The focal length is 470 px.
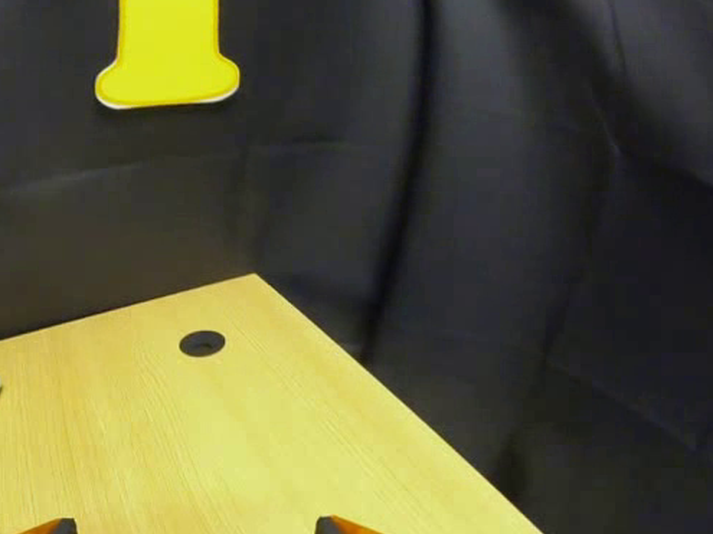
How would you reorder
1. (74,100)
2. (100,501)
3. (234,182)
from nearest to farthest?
(100,501) → (74,100) → (234,182)

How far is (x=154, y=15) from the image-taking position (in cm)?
41.6

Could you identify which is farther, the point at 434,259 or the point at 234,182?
the point at 434,259

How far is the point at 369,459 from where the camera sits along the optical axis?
37.8 centimetres

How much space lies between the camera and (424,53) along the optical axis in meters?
0.680

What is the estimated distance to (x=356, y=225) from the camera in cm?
75.8

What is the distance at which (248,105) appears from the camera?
21.85 inches

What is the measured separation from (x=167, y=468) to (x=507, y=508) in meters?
0.303

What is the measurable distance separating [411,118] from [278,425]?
56.1cm

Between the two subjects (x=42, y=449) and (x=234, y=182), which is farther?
(x=234, y=182)

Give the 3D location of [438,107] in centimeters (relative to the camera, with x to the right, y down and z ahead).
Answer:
(14.7, -27.9, 68.9)

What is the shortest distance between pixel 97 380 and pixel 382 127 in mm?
578

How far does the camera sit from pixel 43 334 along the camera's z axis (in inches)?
20.21

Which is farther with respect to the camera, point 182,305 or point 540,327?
point 540,327

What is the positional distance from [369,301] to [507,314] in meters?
0.252

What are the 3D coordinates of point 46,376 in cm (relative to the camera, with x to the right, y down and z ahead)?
(-35.5, 14.2, 43.5)

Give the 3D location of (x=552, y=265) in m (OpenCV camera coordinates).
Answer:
(0.320, -0.013, 0.702)

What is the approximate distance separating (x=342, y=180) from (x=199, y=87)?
27.7 centimetres

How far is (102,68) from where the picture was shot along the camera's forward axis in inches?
16.02

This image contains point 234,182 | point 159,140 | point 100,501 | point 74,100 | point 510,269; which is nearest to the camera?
point 100,501

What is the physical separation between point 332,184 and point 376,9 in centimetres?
32.9

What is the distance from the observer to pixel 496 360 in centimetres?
77.9

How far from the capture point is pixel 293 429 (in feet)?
1.333
